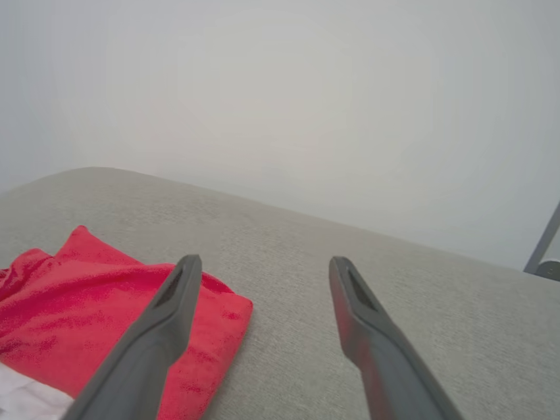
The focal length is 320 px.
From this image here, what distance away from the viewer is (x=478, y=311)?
11.63 inches

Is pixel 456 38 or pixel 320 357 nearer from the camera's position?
pixel 320 357

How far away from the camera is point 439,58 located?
0.505 metres

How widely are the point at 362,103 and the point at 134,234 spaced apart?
42.7cm

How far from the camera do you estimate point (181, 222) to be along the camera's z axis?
1.418ft

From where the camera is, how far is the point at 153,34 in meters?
0.685

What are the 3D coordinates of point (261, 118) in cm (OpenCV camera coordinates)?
(-3.9, -18.3, 66.7)

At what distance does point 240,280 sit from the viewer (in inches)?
12.62

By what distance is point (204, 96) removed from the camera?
27.47 inches

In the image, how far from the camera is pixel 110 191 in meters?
0.540

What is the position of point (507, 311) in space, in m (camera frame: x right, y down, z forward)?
(0.208, 0.093, 0.297)

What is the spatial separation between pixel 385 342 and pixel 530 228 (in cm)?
60.5

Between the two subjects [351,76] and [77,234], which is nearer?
[77,234]

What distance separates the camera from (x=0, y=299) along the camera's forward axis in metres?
0.212

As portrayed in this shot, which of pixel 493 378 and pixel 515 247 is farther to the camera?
pixel 515 247

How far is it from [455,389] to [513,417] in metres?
0.037

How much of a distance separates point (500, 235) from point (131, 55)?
823 millimetres

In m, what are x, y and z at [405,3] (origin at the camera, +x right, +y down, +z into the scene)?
(0.180, -0.299, 0.496)

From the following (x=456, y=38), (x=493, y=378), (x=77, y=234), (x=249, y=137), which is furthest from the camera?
(x=249, y=137)

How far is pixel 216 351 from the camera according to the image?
0.711ft

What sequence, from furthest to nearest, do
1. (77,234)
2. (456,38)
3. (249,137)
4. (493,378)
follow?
1. (249,137)
2. (456,38)
3. (77,234)
4. (493,378)

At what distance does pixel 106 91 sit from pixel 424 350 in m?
0.823

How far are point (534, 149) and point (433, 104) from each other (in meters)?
0.160
